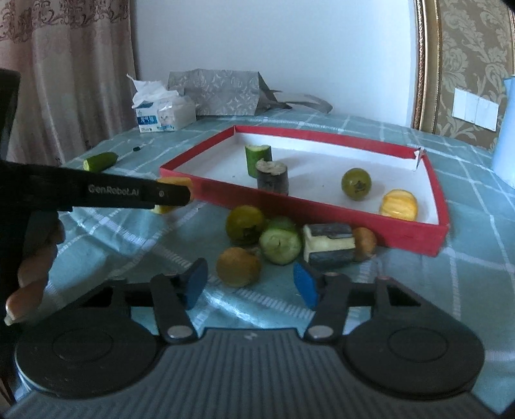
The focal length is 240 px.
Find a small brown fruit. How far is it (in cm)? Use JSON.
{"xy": [365, 243], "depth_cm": 17.0}
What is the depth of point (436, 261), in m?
0.16
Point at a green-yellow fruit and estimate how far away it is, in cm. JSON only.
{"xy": [245, 224], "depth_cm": 19.3}
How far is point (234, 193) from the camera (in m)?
0.24
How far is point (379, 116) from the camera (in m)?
0.68
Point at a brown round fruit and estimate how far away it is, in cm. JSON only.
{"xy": [238, 267], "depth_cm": 16.2}
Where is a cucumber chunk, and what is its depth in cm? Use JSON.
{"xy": [280, 242], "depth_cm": 17.6}
